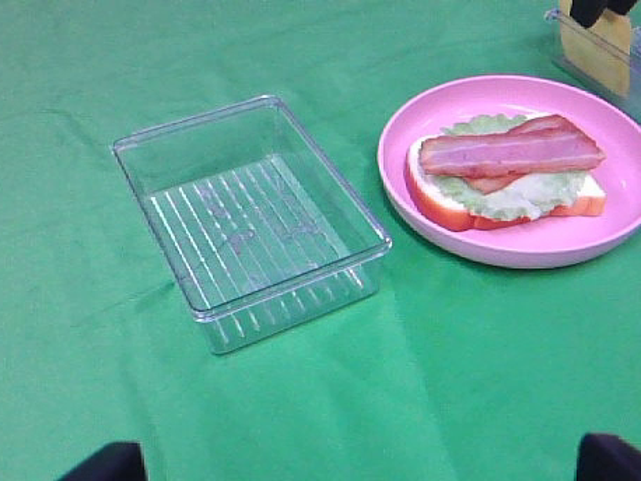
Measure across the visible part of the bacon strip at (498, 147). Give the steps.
Physical size ≈ 13.1 cm
Opposite edges: (420, 154), (593, 140)
Size in pixels = √((593 - 420)² + (154 - 140)²) = 174 px
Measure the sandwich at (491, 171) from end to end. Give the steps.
Physical size ≈ 14.1 cm
Opposite edges: (407, 177), (598, 164)
Size in pixels = √((598 - 407)² + (177 - 164)²) = 191 px
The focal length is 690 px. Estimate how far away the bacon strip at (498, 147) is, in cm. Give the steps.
Depth = focal length · physical size / size in pixels = 690 · 13.1 / 174 = 51.9 cm
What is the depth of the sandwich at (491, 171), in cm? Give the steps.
Depth = focal length · physical size / size in pixels = 690 · 14.1 / 191 = 50.9 cm
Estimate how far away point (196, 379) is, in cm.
42.6
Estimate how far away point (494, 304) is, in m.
0.466
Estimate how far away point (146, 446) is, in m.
0.397
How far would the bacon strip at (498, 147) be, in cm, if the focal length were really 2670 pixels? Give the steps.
Depth = focal length · physical size / size in pixels = 2670 · 13.1 / 174 = 201.0 cm
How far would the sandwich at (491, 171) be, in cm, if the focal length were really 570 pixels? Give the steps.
Depth = focal length · physical size / size in pixels = 570 · 14.1 / 191 = 42.1 cm
